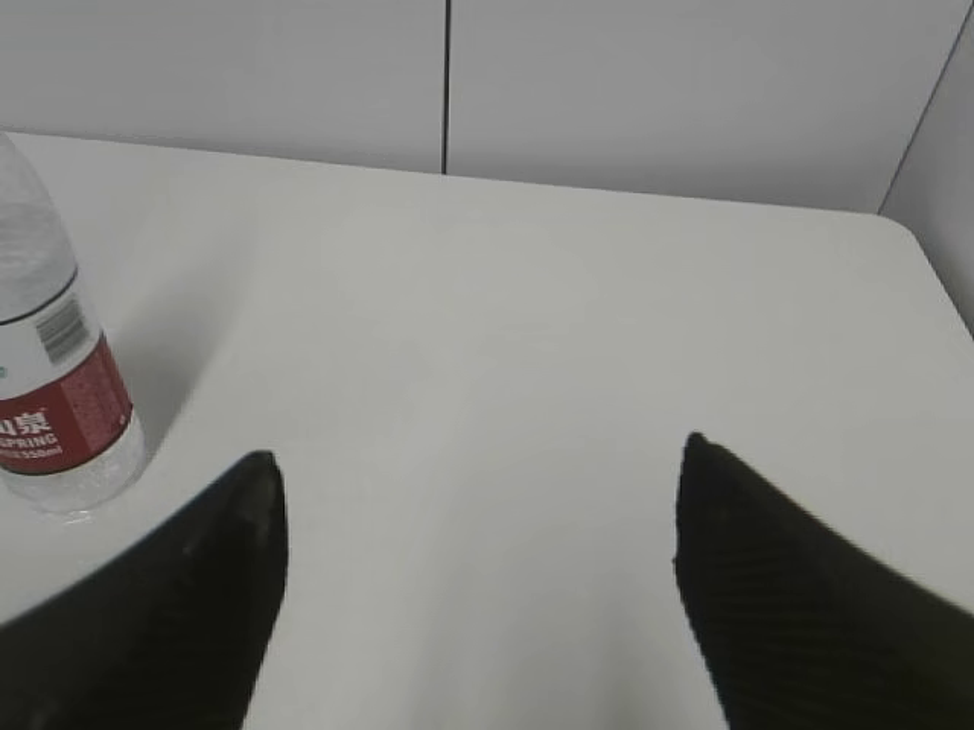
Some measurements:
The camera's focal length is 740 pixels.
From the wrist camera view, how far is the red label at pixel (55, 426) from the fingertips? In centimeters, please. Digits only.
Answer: 27.5
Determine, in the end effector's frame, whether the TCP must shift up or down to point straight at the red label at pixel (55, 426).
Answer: down
